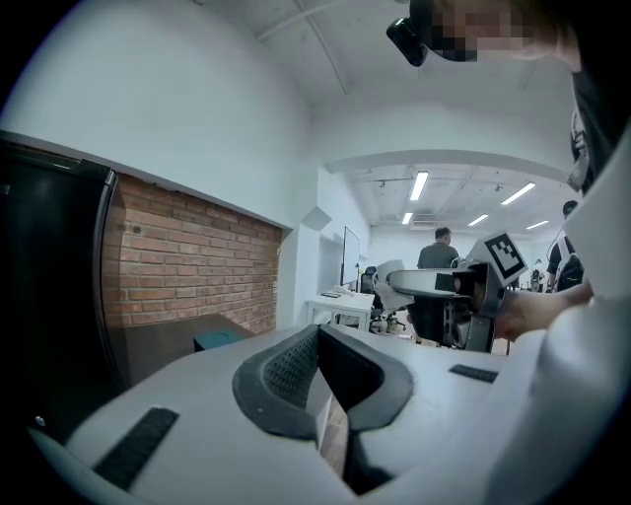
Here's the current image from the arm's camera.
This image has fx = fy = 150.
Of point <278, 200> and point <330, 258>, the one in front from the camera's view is point <278, 200>.
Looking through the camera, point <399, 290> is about 6 inches away.
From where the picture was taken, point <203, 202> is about 29 inches away.
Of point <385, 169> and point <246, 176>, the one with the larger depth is point <385, 169>.
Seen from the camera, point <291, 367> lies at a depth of 3 inches.
